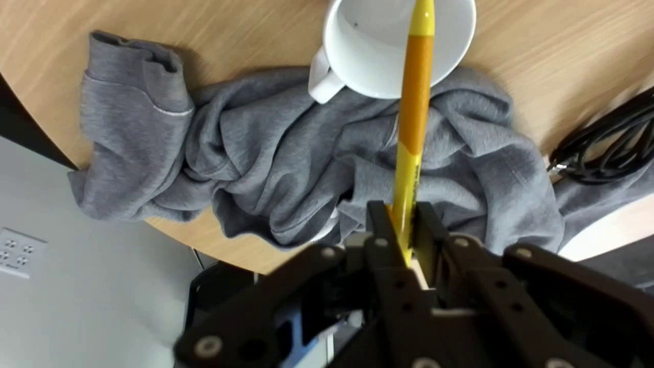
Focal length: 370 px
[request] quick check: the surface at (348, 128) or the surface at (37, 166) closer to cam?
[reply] The surface at (348, 128)
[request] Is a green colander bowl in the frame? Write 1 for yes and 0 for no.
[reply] 0
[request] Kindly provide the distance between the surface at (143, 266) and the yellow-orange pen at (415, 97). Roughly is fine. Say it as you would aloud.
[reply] One hundred fifty-seven centimetres
